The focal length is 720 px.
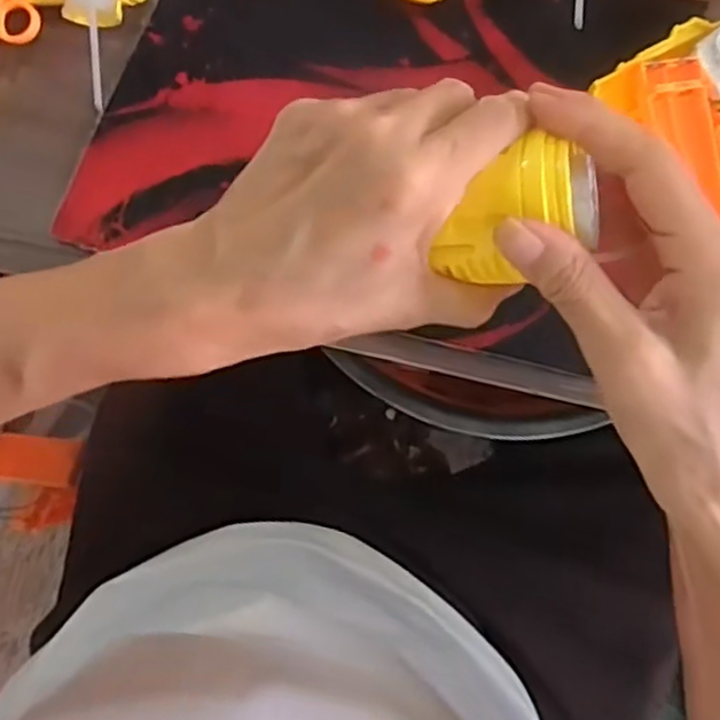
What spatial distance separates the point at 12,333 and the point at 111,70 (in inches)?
8.25

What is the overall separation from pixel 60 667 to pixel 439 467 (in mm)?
295

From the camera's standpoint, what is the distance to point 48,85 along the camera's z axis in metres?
0.384

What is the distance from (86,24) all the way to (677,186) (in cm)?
32.6

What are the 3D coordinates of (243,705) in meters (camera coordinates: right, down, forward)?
(-0.043, 0.121, 0.315)

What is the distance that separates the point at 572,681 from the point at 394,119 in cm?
39.0

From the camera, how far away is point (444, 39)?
15.03 inches

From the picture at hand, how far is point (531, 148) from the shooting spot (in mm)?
233

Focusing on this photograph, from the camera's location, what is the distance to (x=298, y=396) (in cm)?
57.4

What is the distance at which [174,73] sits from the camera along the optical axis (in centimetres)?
38.6

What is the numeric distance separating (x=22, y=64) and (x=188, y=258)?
0.782 feet

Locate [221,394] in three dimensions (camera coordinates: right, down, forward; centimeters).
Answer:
(-9.3, 1.5, 51.3)

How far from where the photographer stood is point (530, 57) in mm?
377

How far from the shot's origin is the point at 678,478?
0.237 m

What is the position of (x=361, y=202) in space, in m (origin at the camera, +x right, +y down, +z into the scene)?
(0.001, -0.051, 0.218)

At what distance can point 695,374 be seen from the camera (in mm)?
223

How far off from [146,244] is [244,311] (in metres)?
0.045

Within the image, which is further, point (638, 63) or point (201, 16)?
point (201, 16)

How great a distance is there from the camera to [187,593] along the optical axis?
1.392 ft
